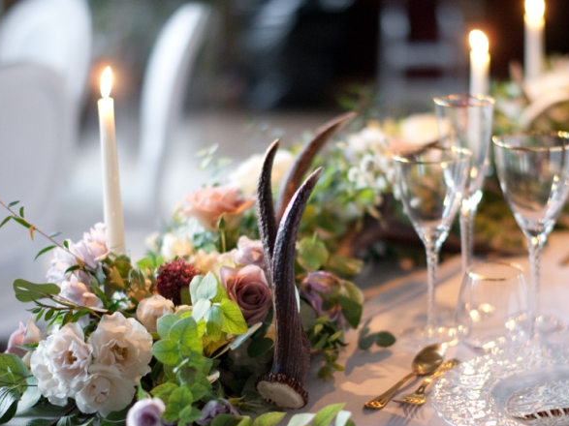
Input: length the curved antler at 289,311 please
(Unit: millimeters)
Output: 228 millimeters
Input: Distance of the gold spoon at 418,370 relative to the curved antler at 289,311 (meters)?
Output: 0.188 meters
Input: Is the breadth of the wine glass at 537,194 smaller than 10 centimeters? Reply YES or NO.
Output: YES
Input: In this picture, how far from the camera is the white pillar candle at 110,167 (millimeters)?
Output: 1202 millimeters
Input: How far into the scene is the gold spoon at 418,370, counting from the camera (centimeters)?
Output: 126.7 centimeters
